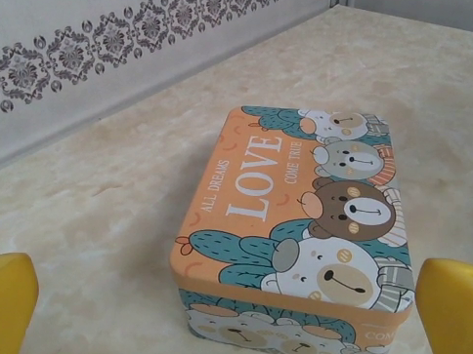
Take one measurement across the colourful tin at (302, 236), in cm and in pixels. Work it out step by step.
Real size ≈ 12.7 cm
Edges: (182, 227), (407, 245)
Size in the image = √((407 - 182)² + (245 - 227)²) = 226 px
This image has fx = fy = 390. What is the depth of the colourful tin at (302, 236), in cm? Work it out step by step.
Distance = focal length × real size / size in the image = 390 × 12.7 / 226 = 21.9 cm
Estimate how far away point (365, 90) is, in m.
0.486
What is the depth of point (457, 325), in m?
0.079
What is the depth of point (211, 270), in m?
0.205
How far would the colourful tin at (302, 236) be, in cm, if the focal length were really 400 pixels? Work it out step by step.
Distance = focal length × real size / size in the image = 400 × 12.7 / 226 = 22.5 cm
